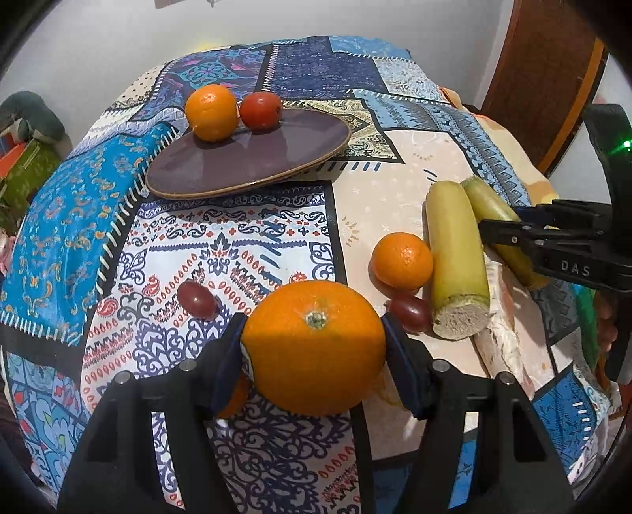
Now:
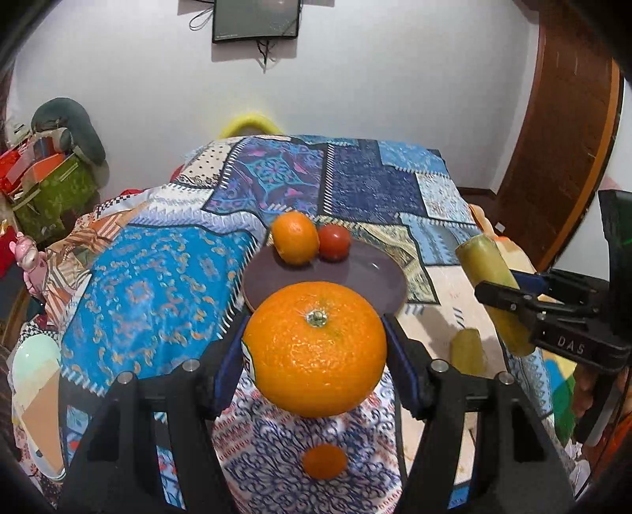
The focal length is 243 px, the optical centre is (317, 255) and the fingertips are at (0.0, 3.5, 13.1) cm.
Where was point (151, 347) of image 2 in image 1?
[59, 260]
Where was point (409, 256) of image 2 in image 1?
[362, 121]
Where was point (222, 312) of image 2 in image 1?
[122, 199]
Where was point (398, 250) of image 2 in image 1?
[347, 117]
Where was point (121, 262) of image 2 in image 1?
[49, 191]
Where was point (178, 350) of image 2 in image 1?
[81, 255]
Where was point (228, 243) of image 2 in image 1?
[145, 138]
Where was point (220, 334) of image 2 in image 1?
[117, 226]
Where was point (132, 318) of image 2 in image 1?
[46, 235]
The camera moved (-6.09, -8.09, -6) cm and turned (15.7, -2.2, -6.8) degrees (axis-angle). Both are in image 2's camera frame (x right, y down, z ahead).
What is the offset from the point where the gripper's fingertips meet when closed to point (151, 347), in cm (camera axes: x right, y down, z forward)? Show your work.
Same point in image 1: (59, 260)
Lens distortion: too large to triangulate
Depth by eye ≈ 18.7 cm
Right of the camera ≈ -16.5 cm
Down from the camera ≈ 9.2 cm
From the fingertips = (right, down, depth) - fingertips = (-16.5, 9.2, 18.7) - (0.0, 3.5, 13.1) = (-16.5, 5.7, 5.6) cm
Between the fingers? no
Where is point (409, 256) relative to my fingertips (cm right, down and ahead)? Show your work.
Same point in image 1: (362, 121)
Lens distortion: too large to triangulate
Depth by eye ≈ 35.6 cm
Right of the camera ≈ 14.3 cm
Down from the camera ≈ 0.1 cm
From the fingertips = (right, down, depth) - fingertips = (14.3, 0.1, 35.6) - (0.0, 3.5, 13.1) = (14.3, -3.4, 22.5) cm
Between the fingers? no
